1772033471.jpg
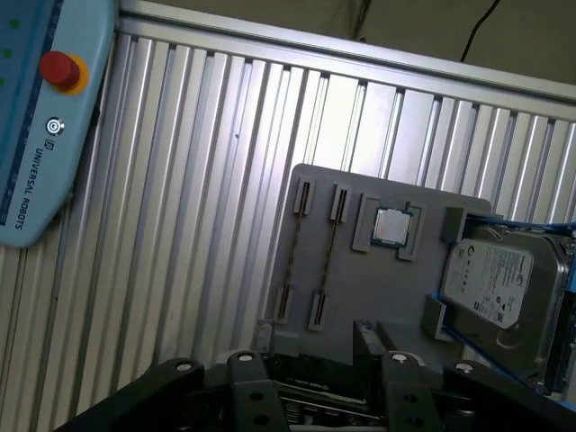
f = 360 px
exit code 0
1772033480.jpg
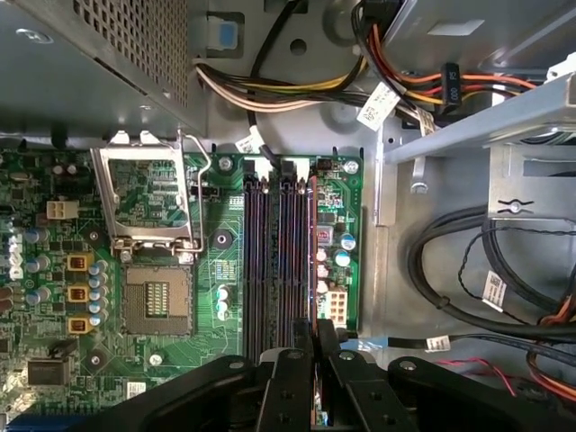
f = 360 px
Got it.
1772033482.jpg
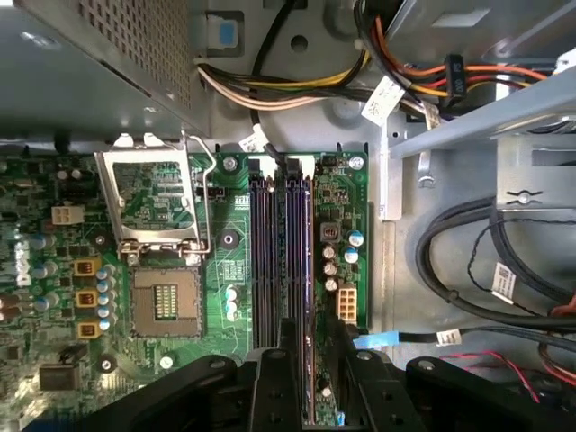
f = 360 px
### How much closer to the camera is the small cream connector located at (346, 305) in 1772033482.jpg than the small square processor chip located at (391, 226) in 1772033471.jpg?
14.9 centimeters

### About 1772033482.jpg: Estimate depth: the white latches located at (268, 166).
18.8 centimeters

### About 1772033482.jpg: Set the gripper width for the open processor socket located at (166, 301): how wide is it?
4.0 centimeters

